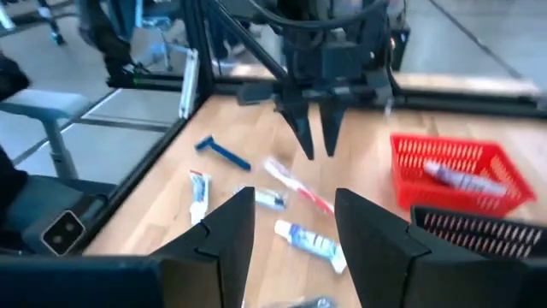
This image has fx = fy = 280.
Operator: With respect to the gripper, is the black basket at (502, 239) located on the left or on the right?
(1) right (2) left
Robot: 1
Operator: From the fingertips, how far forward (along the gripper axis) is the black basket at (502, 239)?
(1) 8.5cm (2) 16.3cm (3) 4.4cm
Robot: 2
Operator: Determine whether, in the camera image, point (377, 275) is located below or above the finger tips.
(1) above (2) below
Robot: 2
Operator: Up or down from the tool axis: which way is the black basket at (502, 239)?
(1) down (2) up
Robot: 1
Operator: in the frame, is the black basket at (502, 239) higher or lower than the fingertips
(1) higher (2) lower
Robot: 2
